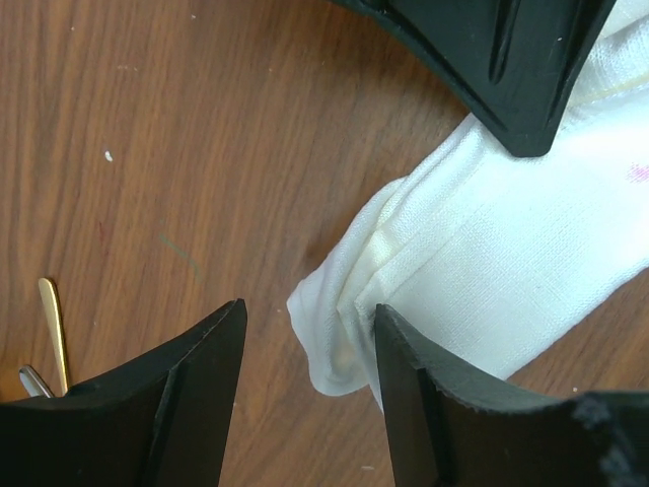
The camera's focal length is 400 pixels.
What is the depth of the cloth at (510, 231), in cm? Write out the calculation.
Actual size ≈ 8.6 cm
Endpoints: (441, 146), (581, 318)
Size in the image = √((581 − 441)² + (318 − 146)²) = 222 px
Distance from the camera = focal length × actual size / size in the image = 400 × 8.6 / 222 = 15.5 cm
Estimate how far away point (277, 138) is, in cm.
18.5
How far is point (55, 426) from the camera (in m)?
0.045
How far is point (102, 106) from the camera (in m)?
0.213
